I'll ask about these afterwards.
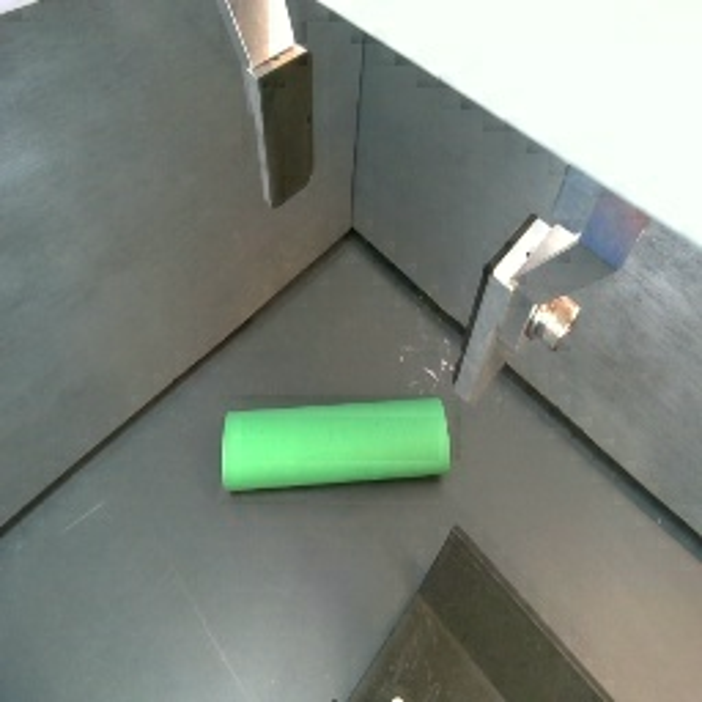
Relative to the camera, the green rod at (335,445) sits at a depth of 28.4 cm.
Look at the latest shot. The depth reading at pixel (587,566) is 27.5 cm.
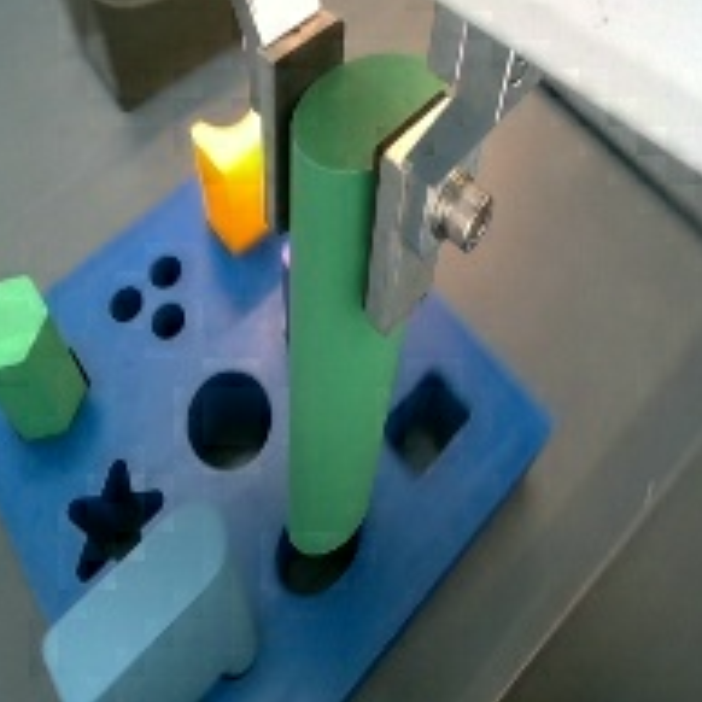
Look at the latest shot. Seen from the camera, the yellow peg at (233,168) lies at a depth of 29.2 cm.
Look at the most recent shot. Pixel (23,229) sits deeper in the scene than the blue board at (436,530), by 12.4 cm.
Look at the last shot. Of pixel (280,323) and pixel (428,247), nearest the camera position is pixel (428,247).
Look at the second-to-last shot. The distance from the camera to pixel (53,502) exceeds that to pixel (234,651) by 4.0 cm.
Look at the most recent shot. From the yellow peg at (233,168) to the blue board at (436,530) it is 17.0 cm.
